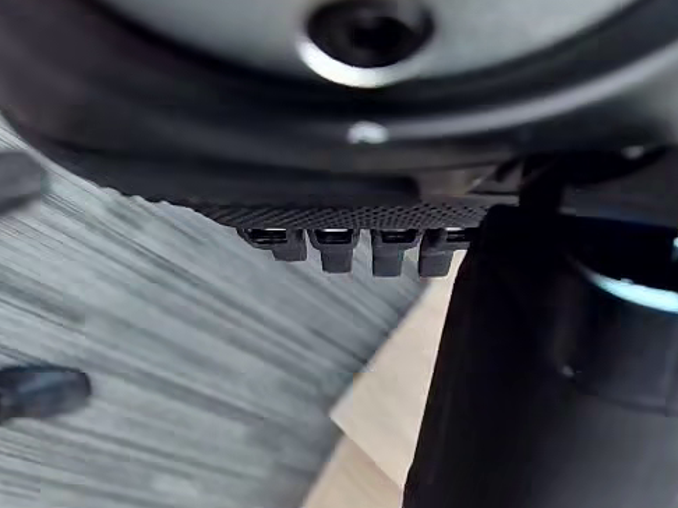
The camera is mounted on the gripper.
From the camera, the spot at pixel 232,458 is more distant than the spot at pixel 35,404 by twenty centimetres.
The depth of the spot at pixel 222,134 is six centimetres.
The spot at pixel 437,417 appears at a camera distance of six centimetres.
